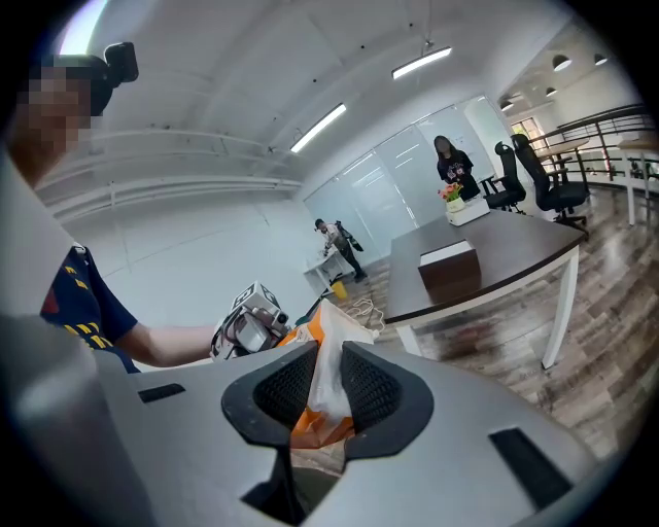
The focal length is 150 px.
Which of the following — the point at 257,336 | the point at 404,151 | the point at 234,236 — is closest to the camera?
the point at 257,336

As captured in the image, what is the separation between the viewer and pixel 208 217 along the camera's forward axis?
202.5 centimetres

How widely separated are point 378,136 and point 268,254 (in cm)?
332.2

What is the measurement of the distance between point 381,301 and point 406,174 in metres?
2.667

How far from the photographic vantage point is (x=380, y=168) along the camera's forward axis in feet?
9.680

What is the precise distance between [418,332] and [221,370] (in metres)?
1.491

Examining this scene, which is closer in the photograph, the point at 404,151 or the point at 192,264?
the point at 192,264

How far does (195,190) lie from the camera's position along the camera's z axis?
1.618 meters

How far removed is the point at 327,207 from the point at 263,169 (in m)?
1.791

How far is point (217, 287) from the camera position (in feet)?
6.042

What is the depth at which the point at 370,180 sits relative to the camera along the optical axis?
3.135m

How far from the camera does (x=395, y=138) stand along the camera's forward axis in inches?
100.94

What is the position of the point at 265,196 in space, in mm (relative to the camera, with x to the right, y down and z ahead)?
(-1478, -1539, 3149)

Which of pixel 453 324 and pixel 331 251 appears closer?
pixel 453 324

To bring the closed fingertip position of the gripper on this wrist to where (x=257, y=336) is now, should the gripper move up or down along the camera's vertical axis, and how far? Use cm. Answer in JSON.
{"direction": "down", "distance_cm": 5.1}

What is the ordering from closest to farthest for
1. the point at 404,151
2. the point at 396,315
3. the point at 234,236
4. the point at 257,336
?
1. the point at 257,336
2. the point at 396,315
3. the point at 234,236
4. the point at 404,151

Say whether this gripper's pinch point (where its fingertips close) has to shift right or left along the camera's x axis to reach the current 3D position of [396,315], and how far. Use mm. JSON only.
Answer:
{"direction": "right", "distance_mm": 225}

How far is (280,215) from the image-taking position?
3.317m

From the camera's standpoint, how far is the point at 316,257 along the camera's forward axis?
3704 mm

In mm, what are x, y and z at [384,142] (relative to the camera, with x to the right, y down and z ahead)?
(1117, -2578, 2680)

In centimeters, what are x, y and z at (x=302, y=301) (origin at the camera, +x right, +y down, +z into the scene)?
(-55.9, 69.2, 290.2)

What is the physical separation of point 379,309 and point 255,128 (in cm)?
370.5

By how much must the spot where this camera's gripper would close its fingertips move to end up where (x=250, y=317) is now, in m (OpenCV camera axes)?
(-0.118, 0.029, 0.112)

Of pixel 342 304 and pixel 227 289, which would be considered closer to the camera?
pixel 227 289

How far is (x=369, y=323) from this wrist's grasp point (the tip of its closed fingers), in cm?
179.1

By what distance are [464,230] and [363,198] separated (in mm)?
2931

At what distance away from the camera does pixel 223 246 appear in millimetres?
2101
